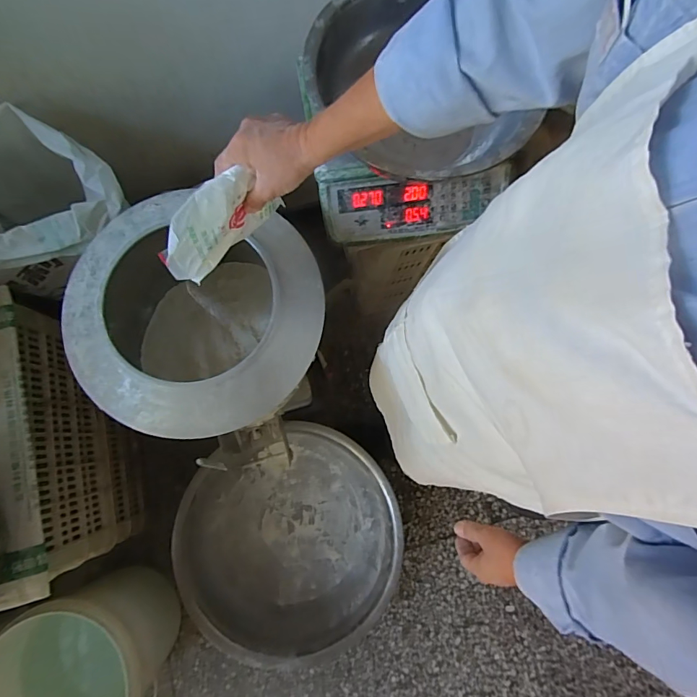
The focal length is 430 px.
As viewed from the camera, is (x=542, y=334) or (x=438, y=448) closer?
(x=542, y=334)

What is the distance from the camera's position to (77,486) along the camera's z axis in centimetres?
81.5

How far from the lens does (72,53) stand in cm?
64.5

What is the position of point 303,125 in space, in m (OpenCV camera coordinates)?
(-0.044, -0.218, 0.408)

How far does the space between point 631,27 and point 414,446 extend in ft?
1.636

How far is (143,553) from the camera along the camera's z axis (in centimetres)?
114.4

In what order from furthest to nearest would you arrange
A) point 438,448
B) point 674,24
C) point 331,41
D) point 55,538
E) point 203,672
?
point 203,672 → point 55,538 → point 331,41 → point 438,448 → point 674,24

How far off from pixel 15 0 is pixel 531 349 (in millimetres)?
808

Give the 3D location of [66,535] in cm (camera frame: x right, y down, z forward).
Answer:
(-50.5, 33.3, 74.3)

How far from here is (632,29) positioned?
0.713 feet

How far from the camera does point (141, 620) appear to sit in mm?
1008

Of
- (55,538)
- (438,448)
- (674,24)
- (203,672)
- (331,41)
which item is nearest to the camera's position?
(674,24)

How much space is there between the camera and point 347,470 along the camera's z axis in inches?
48.07

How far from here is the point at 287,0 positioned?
0.696 m

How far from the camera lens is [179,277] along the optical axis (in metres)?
0.486

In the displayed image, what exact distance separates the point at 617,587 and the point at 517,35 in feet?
1.374

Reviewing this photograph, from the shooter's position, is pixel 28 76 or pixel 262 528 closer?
pixel 28 76

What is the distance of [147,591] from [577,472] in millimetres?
1227

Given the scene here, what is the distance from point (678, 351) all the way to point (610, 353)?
0.100 ft

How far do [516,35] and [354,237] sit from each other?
0.437 metres

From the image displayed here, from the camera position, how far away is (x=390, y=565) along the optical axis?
3.478ft

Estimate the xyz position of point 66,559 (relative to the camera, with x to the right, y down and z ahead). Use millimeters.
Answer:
(-501, 374, 741)
